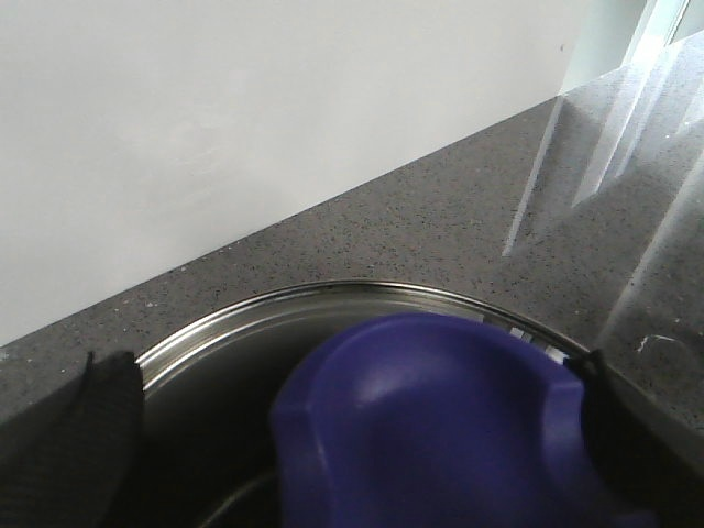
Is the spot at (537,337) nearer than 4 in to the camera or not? no
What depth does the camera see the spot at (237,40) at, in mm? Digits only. 334
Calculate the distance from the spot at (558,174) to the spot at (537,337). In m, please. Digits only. 0.396
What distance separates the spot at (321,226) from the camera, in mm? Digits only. 450
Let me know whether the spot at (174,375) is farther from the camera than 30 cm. no
